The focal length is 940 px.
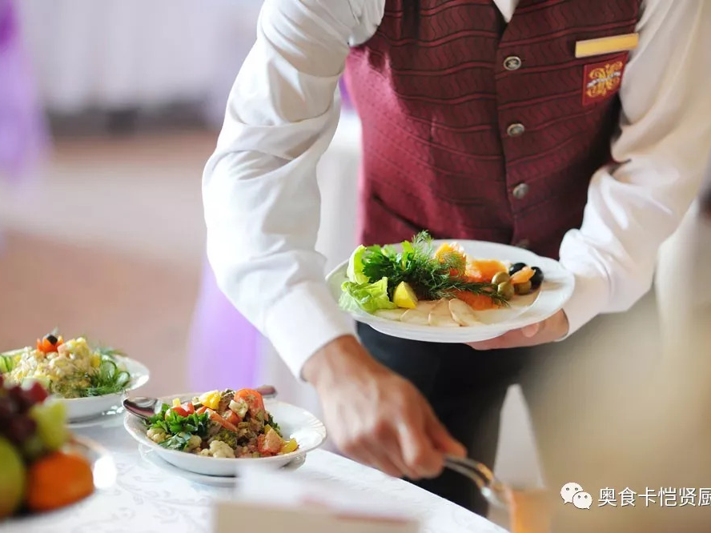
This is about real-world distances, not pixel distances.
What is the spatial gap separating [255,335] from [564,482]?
0.80 meters

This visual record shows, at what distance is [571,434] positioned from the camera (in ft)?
6.68

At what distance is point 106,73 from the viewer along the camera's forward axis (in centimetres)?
590

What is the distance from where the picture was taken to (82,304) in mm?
3669

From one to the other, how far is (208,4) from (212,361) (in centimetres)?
428

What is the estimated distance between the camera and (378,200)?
5.13 ft

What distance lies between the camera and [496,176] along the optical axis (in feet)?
4.69

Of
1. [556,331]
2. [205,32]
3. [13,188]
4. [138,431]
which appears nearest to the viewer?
[138,431]

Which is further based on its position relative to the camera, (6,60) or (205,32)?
(205,32)

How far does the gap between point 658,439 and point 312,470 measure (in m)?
1.59

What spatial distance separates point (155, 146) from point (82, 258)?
6.61 feet

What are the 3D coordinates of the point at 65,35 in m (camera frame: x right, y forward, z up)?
(-1.75, 5.71, 1.40)

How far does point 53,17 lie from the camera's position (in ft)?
18.5

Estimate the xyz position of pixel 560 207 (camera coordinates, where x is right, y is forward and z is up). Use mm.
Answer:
(333, 1530, 96)

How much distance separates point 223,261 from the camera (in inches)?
44.1

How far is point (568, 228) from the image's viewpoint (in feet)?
5.15

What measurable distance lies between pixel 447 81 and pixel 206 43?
16.9 feet

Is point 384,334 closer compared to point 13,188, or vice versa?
point 384,334

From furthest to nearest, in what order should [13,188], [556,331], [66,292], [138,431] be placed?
[13,188], [66,292], [556,331], [138,431]

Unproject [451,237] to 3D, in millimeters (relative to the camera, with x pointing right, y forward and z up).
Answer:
(157, 1529, 47)

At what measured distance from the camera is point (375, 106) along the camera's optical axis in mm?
1431

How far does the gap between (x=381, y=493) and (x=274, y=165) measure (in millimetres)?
426

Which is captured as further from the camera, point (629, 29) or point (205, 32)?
point (205, 32)
